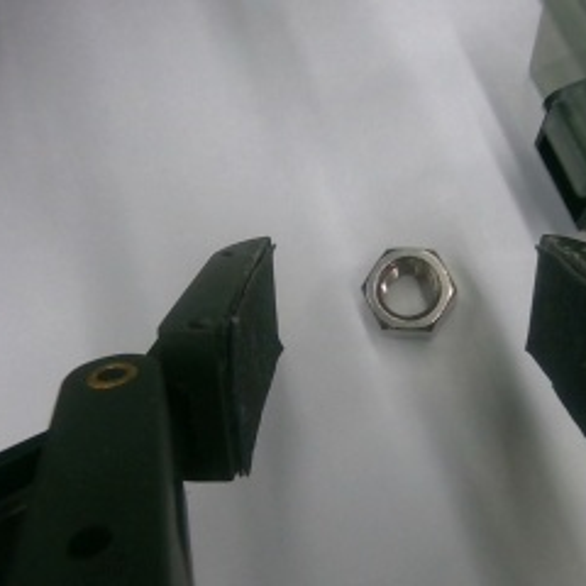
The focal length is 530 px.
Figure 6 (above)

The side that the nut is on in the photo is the right.
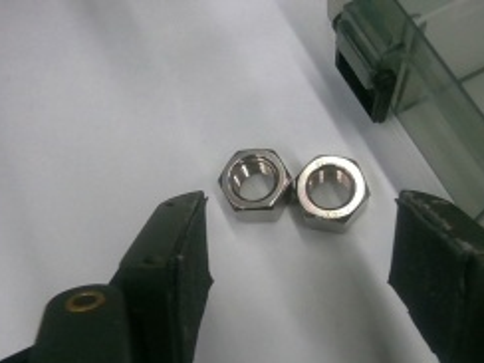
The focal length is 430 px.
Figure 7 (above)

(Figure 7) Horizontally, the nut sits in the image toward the right.
